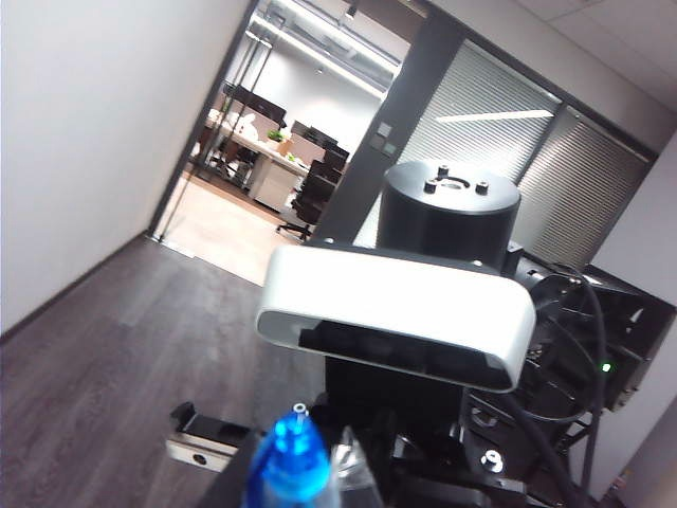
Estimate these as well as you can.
| camera distance difference the surface at 629,227 vs the surface at 126,269 (cm) | 67 |
| est. distance the surface at 629,227 to the surface at 209,49 (cm) | 282 |
| 3D dist the surface at 126,269 to the surface at 248,302 (cm) | 72 |
| measured distance the surface at 146,156 to the surface at 291,73 (cm) | 265 |
| further back: the surface at 146,156 or the surface at 38,150 | surface at 146,156 |
| the surface at 209,49/the surface at 291,73 farther from lens | surface at 291,73 |
